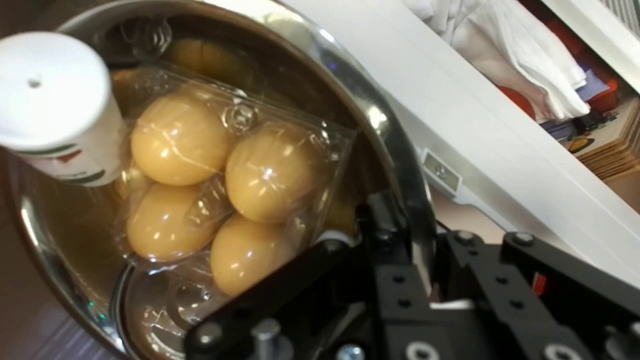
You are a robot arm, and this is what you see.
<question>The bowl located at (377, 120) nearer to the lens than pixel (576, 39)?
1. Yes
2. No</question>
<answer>1.</answer>
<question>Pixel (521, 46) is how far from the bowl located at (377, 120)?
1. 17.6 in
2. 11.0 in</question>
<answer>2.</answer>
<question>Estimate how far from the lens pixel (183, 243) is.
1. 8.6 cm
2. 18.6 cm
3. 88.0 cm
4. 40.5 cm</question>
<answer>2.</answer>
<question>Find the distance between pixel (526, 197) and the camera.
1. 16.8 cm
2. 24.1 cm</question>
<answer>1.</answer>
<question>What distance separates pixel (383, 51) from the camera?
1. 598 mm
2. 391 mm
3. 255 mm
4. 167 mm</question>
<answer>4.</answer>
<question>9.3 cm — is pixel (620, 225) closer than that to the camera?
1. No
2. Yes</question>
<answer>1.</answer>
